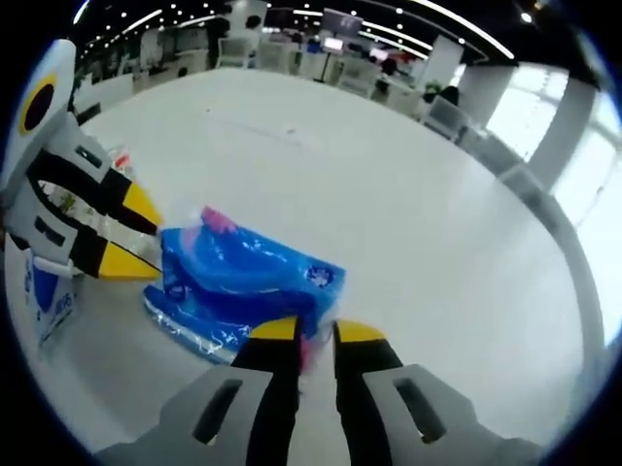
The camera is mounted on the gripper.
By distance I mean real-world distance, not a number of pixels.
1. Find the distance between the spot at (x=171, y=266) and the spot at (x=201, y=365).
My estimate is 73 millimeters.
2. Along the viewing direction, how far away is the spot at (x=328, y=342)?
Somewhere near 134 millimeters.
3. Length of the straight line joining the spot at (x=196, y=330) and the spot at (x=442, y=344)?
Roughly 209 millimeters in a straight line.
